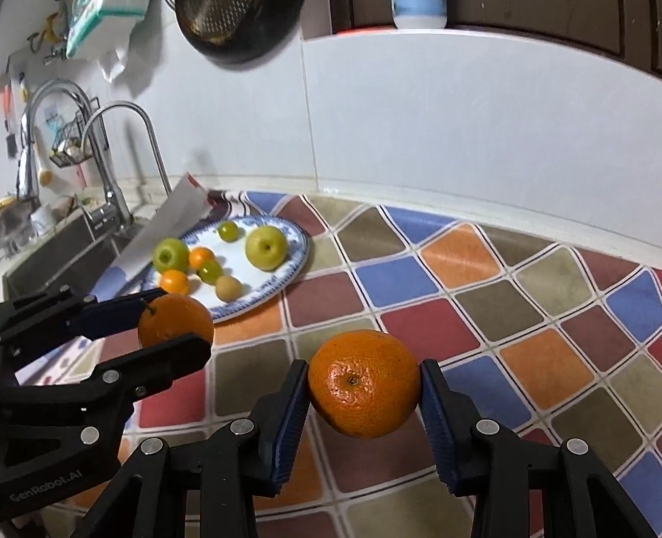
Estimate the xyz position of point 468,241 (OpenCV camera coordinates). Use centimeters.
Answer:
(14.5, -3.0, 31.0)

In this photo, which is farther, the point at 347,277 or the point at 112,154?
the point at 112,154

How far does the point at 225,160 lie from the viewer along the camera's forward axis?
47.8 centimetres

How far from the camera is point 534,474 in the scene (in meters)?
0.06

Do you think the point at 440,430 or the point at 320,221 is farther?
the point at 320,221

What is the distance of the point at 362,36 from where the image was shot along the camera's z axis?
27.1 cm

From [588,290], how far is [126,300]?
1.280 feet

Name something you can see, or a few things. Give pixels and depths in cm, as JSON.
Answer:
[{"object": "checked worktop", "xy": [467, 258], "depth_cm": 31.6}]

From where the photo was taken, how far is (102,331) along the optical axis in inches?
5.08

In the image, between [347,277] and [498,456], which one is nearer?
[498,456]

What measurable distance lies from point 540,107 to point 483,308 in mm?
210

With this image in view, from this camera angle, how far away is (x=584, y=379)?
184 millimetres

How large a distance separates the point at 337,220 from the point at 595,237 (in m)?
0.32

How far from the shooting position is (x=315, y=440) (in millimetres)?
192

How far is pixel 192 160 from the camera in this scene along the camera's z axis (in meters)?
0.52

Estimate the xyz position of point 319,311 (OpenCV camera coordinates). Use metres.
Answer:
(-0.011, 0.040, 0.295)

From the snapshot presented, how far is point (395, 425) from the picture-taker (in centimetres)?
10.0

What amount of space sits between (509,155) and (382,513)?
33.3 centimetres
